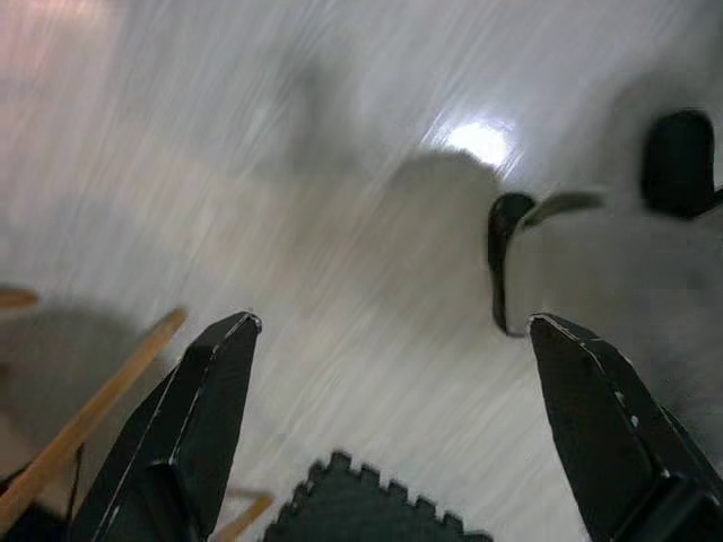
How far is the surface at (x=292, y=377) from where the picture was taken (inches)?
28.9 in.

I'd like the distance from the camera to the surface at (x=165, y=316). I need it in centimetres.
73.2 cm.

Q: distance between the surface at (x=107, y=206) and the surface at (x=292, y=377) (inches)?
15.3 in.

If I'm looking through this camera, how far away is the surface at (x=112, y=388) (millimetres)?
539 mm.

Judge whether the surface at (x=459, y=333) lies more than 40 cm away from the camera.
Yes.

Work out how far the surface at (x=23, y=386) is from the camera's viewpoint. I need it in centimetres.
84.9 cm.

